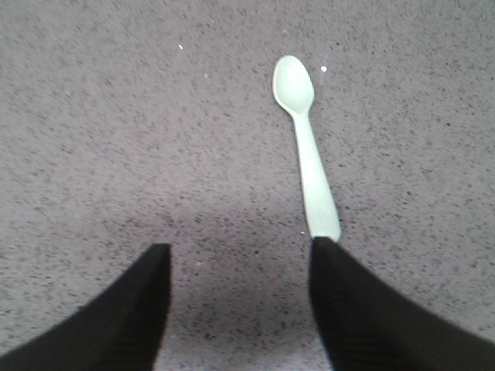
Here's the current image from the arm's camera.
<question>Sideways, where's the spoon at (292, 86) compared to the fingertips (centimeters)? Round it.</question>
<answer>right: 5 cm</answer>
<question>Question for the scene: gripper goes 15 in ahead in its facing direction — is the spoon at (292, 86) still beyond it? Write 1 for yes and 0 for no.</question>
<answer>0</answer>
